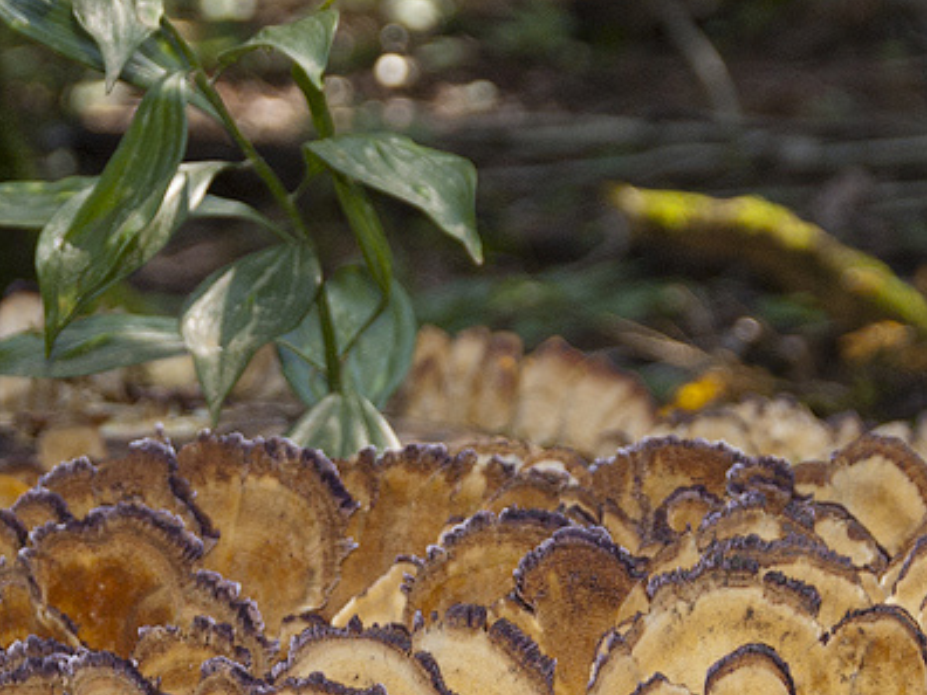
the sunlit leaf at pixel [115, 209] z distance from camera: 45.9 cm
